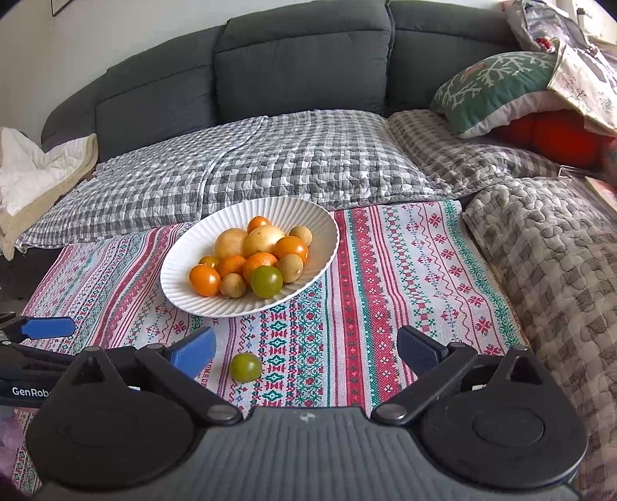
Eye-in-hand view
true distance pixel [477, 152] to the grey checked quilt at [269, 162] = 34.6cm.
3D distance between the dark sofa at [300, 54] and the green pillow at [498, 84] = 60.1cm.
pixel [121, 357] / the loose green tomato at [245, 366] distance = 15.7cm.
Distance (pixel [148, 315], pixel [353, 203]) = 30.7cm.
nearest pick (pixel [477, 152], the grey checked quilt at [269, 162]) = Pixel [477, 152].
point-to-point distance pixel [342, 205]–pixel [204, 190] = 23.2cm.
